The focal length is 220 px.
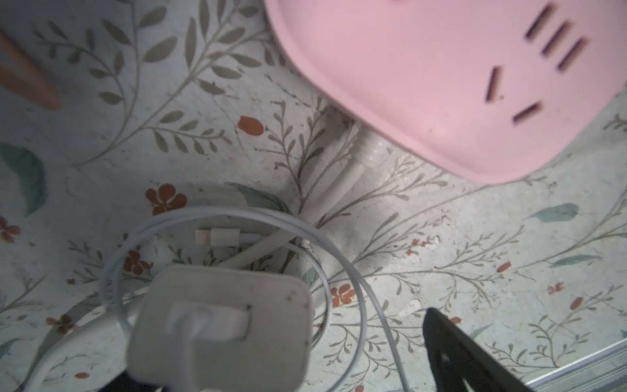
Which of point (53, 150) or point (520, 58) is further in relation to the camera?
point (53, 150)

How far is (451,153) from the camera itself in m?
0.062

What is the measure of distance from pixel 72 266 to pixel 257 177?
9.6 cm

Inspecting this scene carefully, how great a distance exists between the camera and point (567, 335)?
6.16 inches

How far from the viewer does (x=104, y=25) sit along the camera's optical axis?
0.224 ft

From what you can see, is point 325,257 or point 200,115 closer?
point 200,115

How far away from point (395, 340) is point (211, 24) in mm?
178

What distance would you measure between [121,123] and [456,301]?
7.25 inches

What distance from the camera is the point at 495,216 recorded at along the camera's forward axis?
110 millimetres

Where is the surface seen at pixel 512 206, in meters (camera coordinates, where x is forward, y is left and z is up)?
(0.108, -0.097, -0.005)

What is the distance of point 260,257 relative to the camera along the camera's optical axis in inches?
3.85

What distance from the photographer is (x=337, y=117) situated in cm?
8.5

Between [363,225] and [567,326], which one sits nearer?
[363,225]

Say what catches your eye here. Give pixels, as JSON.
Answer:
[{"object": "white plug", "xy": [220, 326]}]

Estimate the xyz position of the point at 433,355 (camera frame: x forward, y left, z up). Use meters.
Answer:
(0.087, -0.047, -0.059)

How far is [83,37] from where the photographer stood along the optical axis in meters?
0.069

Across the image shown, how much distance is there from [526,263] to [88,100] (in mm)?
214

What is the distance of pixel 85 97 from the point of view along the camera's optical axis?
0.247 ft
